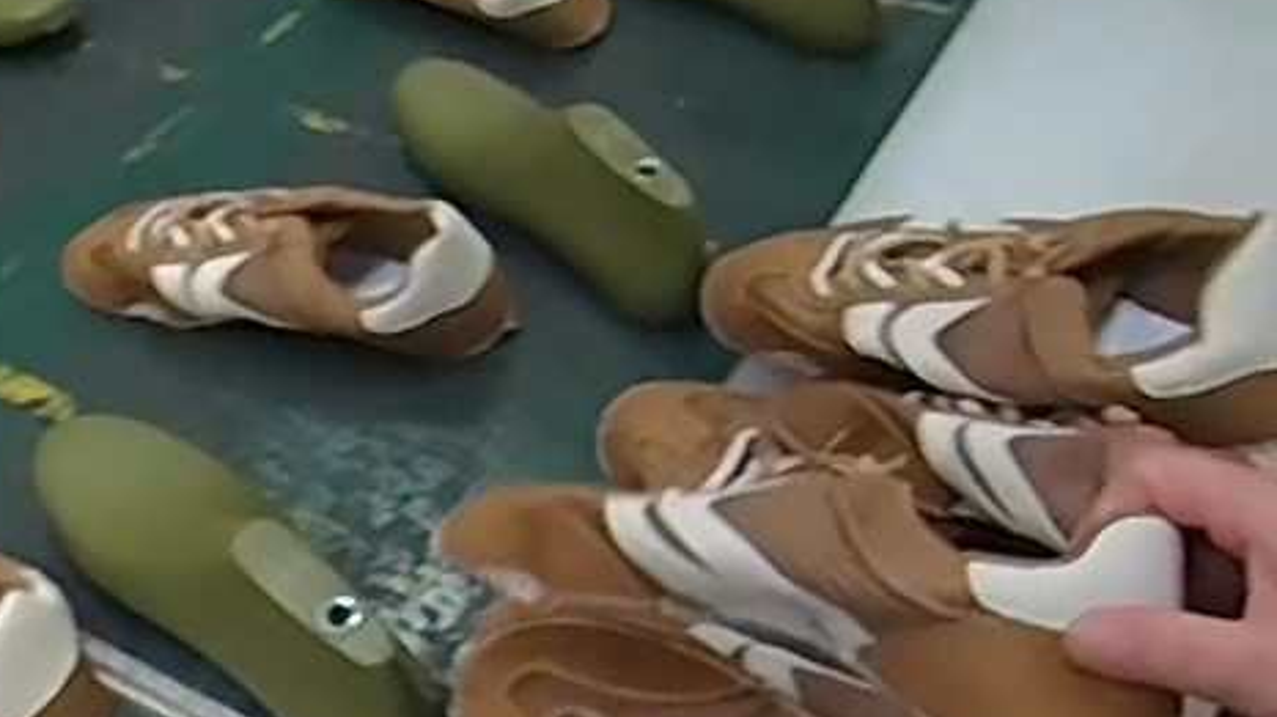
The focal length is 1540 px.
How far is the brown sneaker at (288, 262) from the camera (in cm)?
82.3
